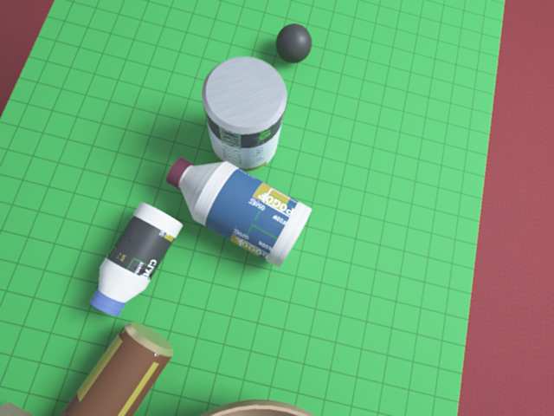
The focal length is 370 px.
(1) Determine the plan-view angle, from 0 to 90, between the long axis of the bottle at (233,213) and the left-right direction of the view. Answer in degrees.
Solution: About 29°.
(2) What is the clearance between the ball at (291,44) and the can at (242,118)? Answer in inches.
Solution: About 3 in.
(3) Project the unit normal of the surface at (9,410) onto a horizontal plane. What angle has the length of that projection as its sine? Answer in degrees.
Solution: About 90°.
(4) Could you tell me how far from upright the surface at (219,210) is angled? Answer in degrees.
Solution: About 59°.
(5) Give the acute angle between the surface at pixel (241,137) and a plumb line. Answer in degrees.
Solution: About 1°.
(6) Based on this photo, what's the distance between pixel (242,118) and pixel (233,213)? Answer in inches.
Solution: About 3 in.
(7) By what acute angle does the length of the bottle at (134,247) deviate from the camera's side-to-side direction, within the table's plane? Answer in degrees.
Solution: About 63°.
